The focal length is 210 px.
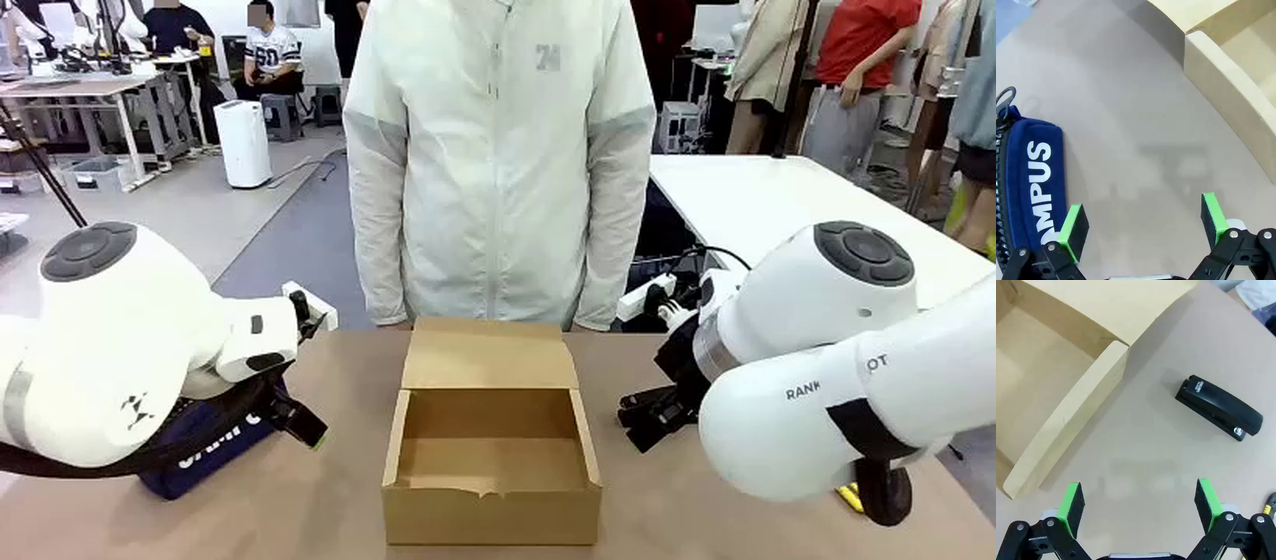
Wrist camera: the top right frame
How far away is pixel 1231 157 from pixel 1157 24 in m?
0.209

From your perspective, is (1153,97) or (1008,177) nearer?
(1008,177)

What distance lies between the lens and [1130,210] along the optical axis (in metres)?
0.248

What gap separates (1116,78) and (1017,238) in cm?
22.3

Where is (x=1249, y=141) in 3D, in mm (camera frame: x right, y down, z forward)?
(128, 2, 215)

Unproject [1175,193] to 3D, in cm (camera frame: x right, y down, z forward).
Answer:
(4.7, 6.3, 24.2)

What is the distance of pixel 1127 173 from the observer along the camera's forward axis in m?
0.254

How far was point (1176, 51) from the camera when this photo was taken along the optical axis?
0.263 m

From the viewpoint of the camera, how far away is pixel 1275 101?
0.760 ft

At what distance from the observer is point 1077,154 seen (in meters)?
0.268

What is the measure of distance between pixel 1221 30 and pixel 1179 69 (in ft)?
0.248

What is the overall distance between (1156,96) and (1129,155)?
0.081 m

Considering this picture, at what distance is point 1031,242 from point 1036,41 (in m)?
0.308

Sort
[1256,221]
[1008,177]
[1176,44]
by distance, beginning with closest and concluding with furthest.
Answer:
[1008,177] → [1256,221] → [1176,44]

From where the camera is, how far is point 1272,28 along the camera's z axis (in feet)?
0.792

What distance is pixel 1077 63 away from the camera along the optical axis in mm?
285

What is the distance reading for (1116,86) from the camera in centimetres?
27.0

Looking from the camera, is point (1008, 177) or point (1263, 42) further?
point (1263, 42)

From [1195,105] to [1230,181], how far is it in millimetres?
102

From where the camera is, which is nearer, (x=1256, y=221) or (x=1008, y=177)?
(x=1008, y=177)

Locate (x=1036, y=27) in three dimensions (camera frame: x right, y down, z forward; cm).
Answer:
(-17.9, -20.1, 31.3)

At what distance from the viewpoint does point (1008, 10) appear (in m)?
0.347

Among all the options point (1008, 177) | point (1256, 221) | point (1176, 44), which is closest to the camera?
point (1008, 177)
